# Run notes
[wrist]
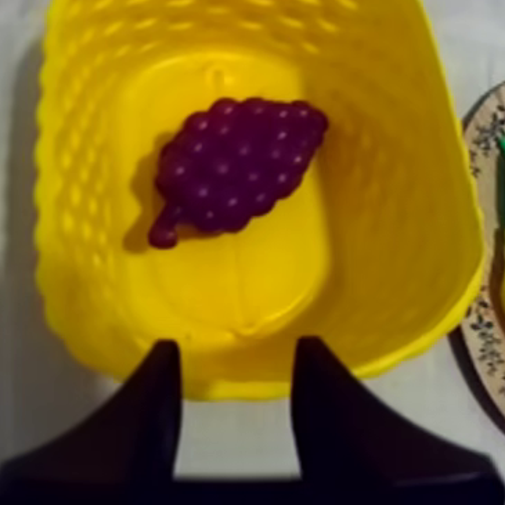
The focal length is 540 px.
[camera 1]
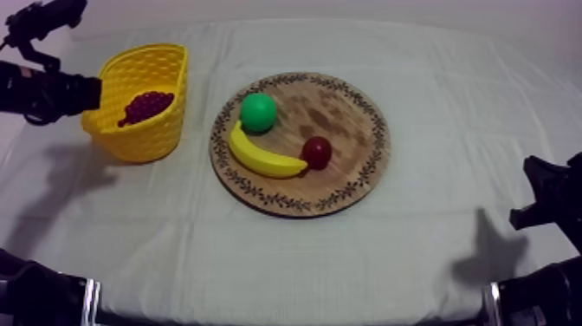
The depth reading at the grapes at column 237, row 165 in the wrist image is 279 mm.
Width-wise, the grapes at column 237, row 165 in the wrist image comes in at 71 mm.
